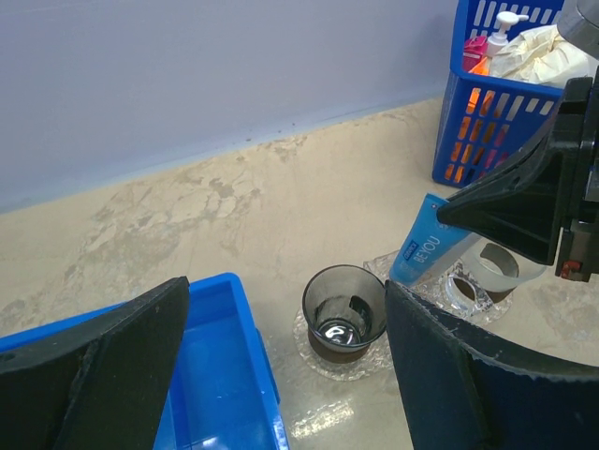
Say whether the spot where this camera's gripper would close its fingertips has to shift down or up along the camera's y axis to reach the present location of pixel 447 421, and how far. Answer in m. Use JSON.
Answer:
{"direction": "down", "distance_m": 0.021}

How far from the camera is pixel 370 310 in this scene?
0.373 m

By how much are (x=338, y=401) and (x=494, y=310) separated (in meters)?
0.227

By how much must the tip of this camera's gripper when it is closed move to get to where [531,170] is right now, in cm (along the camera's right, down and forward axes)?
(12.7, -5.5, 4.1)

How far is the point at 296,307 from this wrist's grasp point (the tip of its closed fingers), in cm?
31.4

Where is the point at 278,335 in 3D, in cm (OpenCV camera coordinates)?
(-3.2, 12.7, 43.2)

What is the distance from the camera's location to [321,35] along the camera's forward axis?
1.883 feet

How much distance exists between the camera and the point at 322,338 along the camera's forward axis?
32.8cm

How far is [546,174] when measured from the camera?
0.182 m

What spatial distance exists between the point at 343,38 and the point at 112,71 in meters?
0.353

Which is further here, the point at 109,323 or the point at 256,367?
the point at 256,367

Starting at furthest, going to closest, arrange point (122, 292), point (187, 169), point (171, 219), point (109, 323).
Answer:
point (187, 169), point (171, 219), point (122, 292), point (109, 323)

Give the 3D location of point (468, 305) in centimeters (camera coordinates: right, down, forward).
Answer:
(18.6, 8.8, 41.3)

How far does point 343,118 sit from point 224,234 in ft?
1.071

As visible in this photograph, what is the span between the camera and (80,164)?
1.876ft

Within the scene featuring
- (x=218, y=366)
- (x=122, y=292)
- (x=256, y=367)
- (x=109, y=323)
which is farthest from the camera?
(x=122, y=292)

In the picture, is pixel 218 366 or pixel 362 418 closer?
pixel 362 418

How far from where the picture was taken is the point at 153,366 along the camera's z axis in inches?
4.38

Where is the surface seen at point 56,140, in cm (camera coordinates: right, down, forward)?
(-36.6, -12.9, 53.0)

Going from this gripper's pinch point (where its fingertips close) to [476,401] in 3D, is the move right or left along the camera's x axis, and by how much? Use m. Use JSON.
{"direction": "right", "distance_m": 0.042}

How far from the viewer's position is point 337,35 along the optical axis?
1.919 feet

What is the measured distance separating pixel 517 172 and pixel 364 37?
19.25 inches

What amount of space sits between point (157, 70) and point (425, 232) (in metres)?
0.442

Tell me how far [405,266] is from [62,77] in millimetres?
494

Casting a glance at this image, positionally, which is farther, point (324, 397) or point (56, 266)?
point (56, 266)

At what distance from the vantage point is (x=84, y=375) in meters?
0.077

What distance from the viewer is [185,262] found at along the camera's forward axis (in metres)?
0.490
